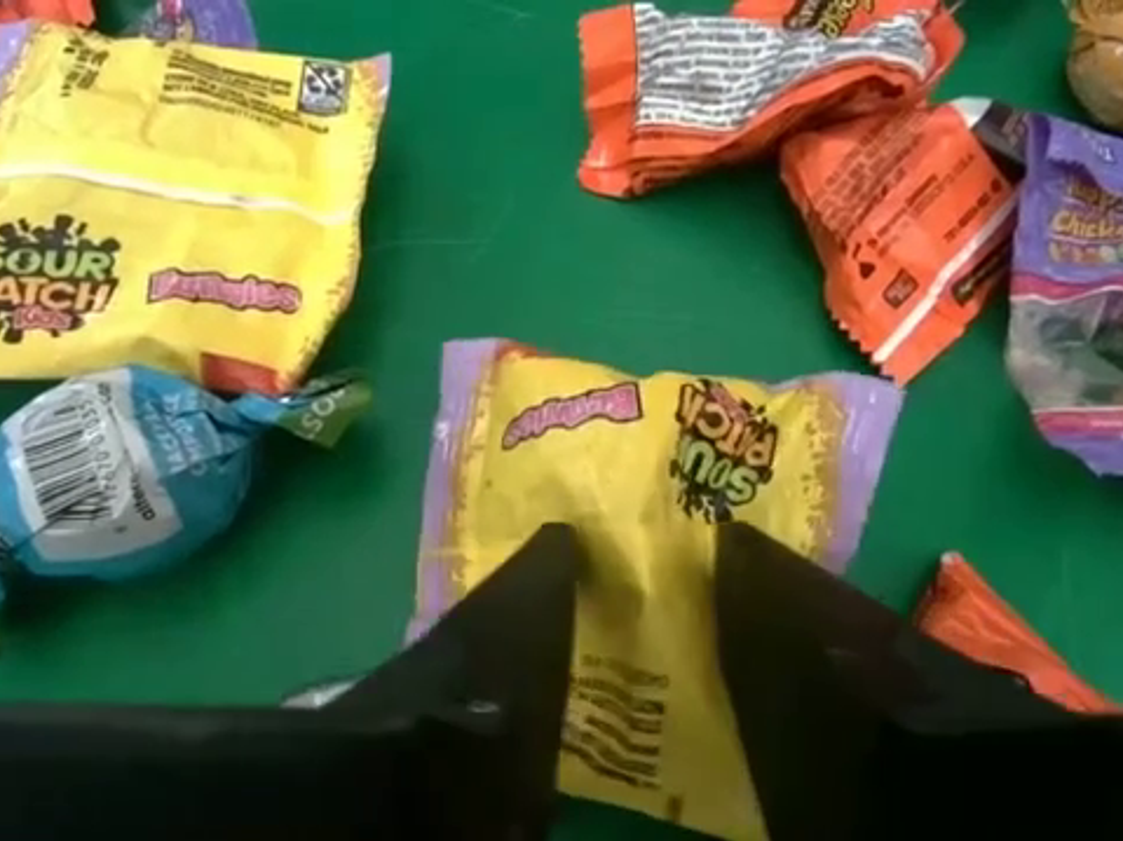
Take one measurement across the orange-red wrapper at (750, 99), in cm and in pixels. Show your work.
Physical size ≈ 6.5 cm
Opposite edges: (584, 99), (910, 99)
Size in the image = 910 - 584 = 326 px
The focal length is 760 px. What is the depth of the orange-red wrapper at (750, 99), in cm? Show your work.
Distance = focal length * physical size / size in the image = 760 * 6.5 / 326 = 15.2 cm
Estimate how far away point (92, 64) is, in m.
0.14
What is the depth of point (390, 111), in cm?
17.3
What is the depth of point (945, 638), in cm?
11.2
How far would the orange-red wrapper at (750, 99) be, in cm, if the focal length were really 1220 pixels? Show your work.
Distance = focal length * physical size / size in the image = 1220 * 6.5 / 326 = 24.3 cm
